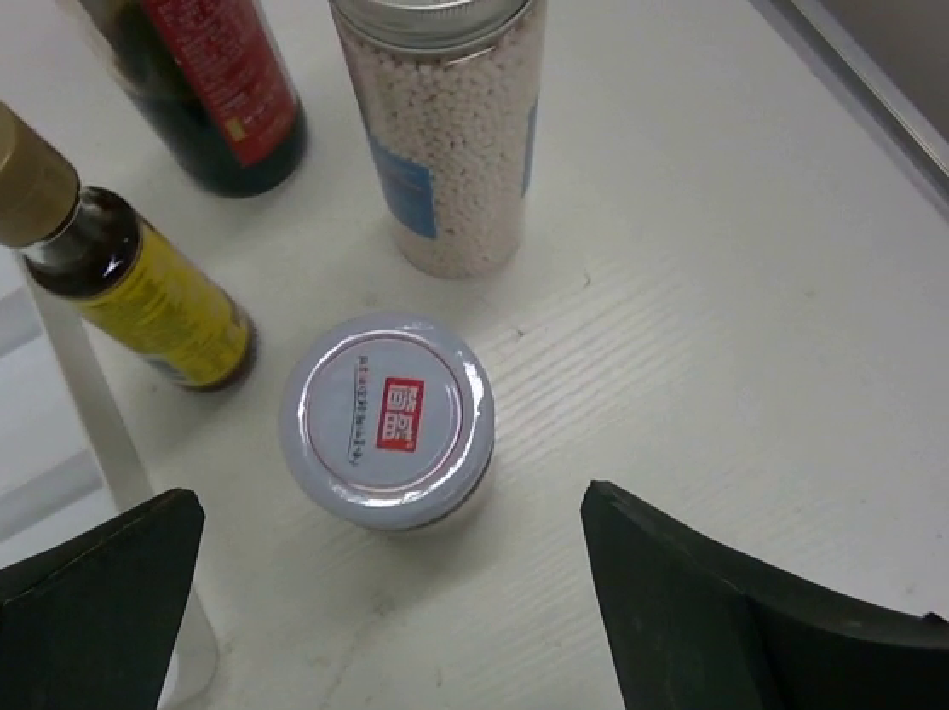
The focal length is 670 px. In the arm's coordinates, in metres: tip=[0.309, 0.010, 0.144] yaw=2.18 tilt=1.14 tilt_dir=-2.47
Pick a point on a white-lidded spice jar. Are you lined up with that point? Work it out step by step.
White-lidded spice jar: at (387, 416)
Spot straight below the gripper: (410, 518)
Error right in the image ≈ -0.006 m
Error up in the image ≈ 0.027 m
Image right, in the arm's axes = (cos(yaw), sin(yaw)) = (cos(2.18), sin(2.18)) = (-0.572, 0.820)
Image up, in the arm's axes = (-sin(yaw), cos(yaw)) = (-0.820, -0.572)
Move = error right * image right + error up * image up = -0.006 * (-0.572, 0.820) + 0.027 * (-0.820, -0.572) = (-0.019, -0.020) m
New position = tip + move = (0.309, 0.010) + (-0.019, -0.020) = (0.290, -0.010) m
Distance to move = sqrt((-0.019)^2 + (-0.020)^2) = 0.028 m
Lined up (within 0.02 m)? 0.028 >= 0.02, so no
